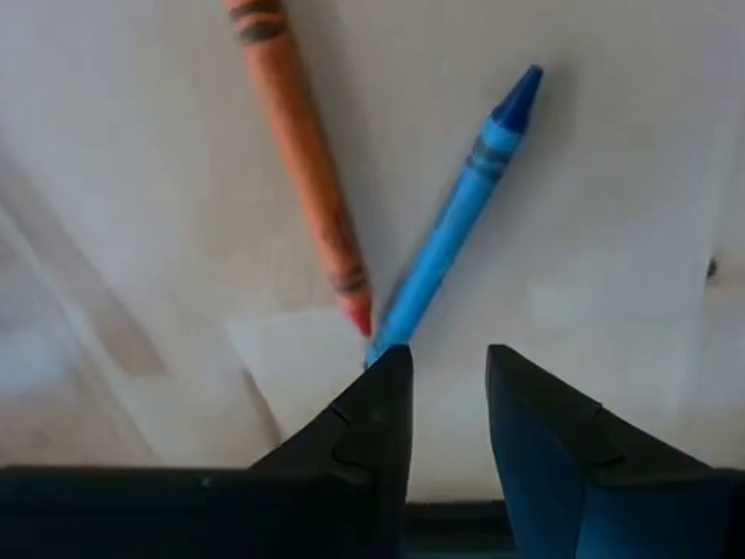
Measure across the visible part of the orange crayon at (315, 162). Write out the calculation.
Physical size ≈ 1.1 cm
Edge pixels: (287, 172), (333, 157)
Size in pixels = √((333 - 287)² + (172 - 157)²) = 48 px
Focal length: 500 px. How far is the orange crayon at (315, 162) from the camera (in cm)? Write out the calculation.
Depth = focal length · physical size / size in pixels = 500 · 1.1 / 48 = 11.5 cm
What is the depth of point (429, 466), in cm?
19.2
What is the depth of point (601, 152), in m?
0.111
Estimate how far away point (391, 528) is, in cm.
6.6
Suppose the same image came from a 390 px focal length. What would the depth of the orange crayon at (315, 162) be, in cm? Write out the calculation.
Depth = focal length · physical size / size in pixels = 390 · 1.1 / 48 = 8.9 cm
